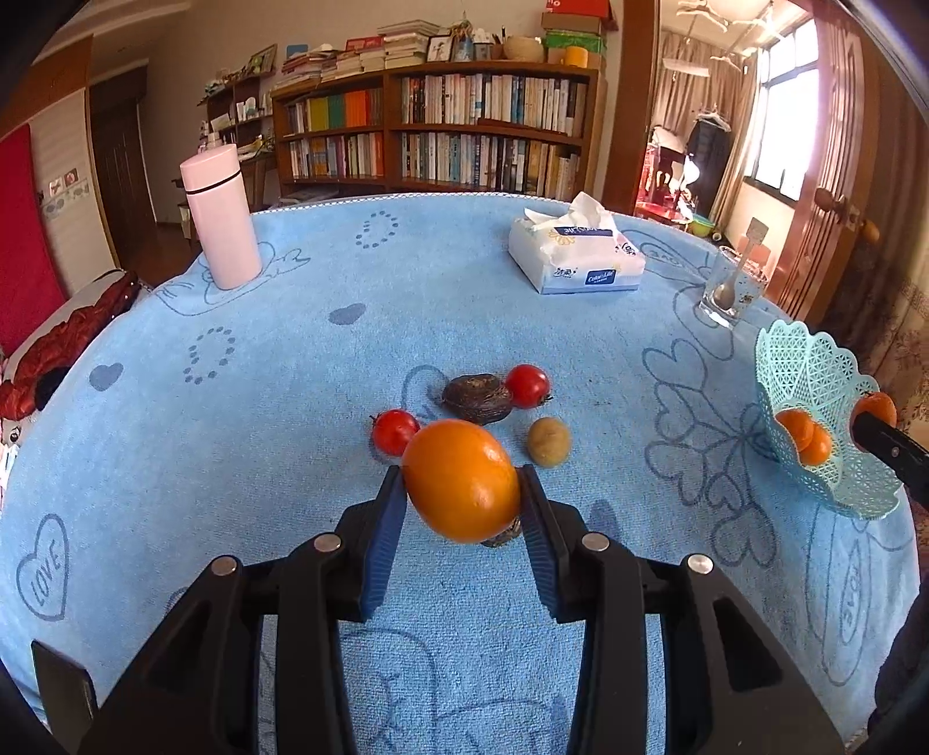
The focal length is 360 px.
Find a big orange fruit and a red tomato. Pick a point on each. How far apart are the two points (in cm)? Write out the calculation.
Big orange fruit: at (459, 475), depth ≈ 10.1 cm
Red tomato: at (530, 386), depth ≈ 22.1 cm
Offset across the image ≈ 5.0 cm
Depth offset = 22.1 - 10.1 = 12.0 cm
Straight-line distance = √(offset across the image² + depth offset²) = √(5.0² + 12.0²) = 13.0 cm
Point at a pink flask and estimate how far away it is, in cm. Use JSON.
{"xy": [214, 187], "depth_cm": 24.5}
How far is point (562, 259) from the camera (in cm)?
30.5
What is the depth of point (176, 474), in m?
0.17
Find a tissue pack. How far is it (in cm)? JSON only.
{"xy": [575, 252], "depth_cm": 30.8}
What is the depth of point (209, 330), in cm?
25.9
